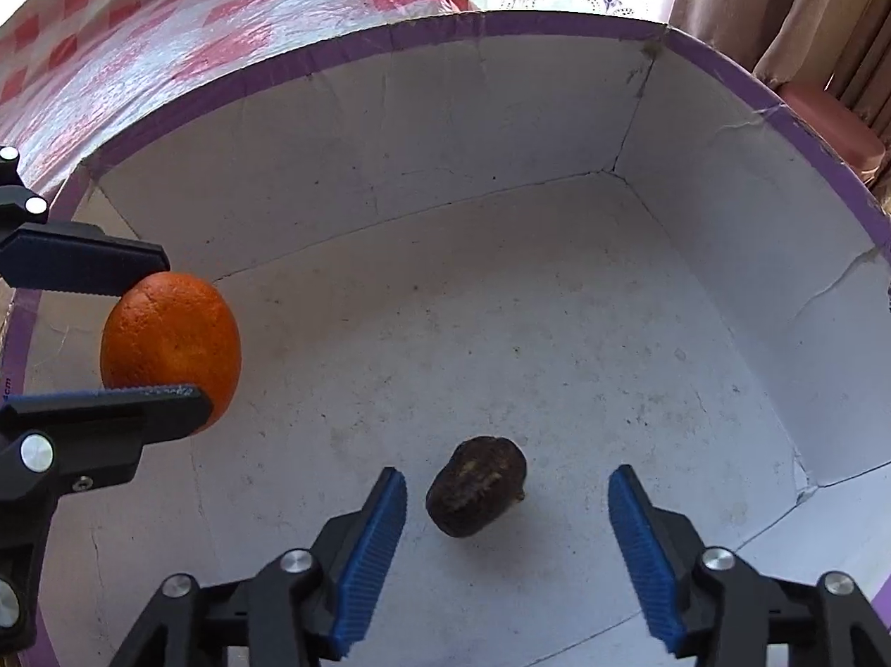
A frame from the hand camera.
To fit around the dark wrinkled fruit, the fingers should spread 2.6 cm.
Between the pink stool and the dark wrinkled fruit, the lens is nearest to the dark wrinkled fruit.
The length of the dark wrinkled fruit is about 3.8 cm.
The orange appears at a camera distance of 8.3 cm.
